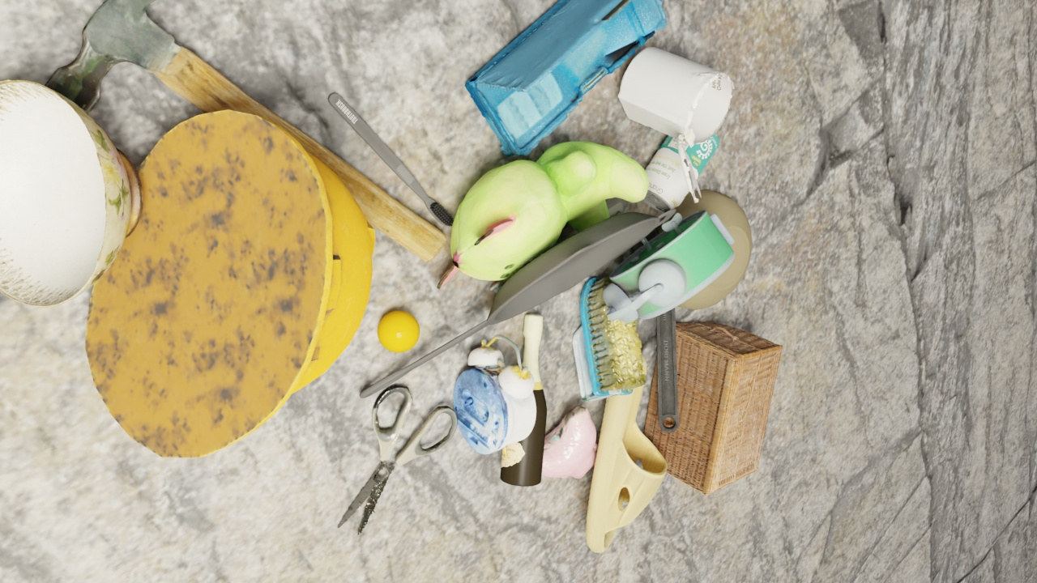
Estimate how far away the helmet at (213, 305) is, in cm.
56.4
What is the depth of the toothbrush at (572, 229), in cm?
79.6
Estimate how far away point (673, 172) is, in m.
0.81
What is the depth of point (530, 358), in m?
0.79
